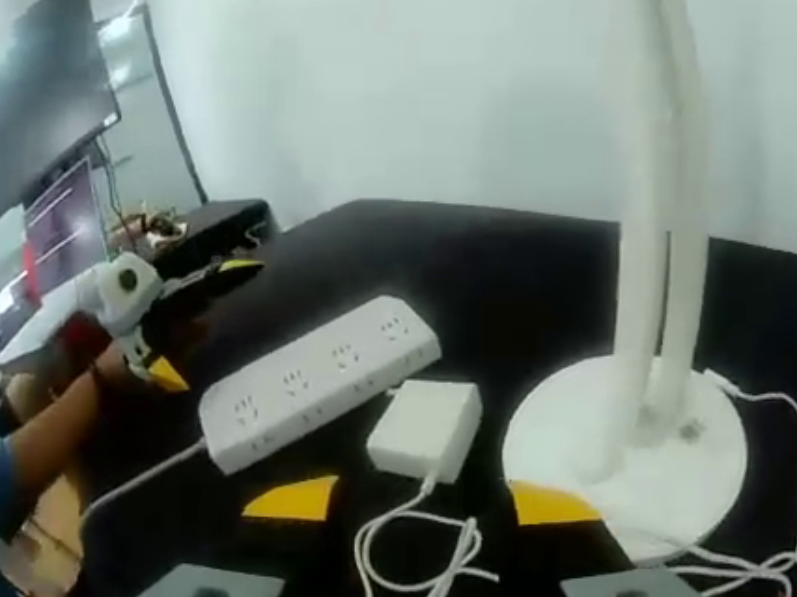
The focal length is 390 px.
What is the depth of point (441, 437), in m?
0.215
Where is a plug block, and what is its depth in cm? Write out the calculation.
Pixel: (424, 428)
Opposite edges: (381, 418), (472, 436)
Size in the image = √((472 − 381)² + (436 − 418)²) = 93 px
Actual size ≈ 5.7 cm
Distance from the camera = focal length × actual size / size in the image = 390 × 5.7 / 93 = 23.9 cm
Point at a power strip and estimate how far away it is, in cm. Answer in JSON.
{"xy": [318, 381], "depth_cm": 28.4}
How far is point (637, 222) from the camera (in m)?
0.129
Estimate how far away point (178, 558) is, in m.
0.188
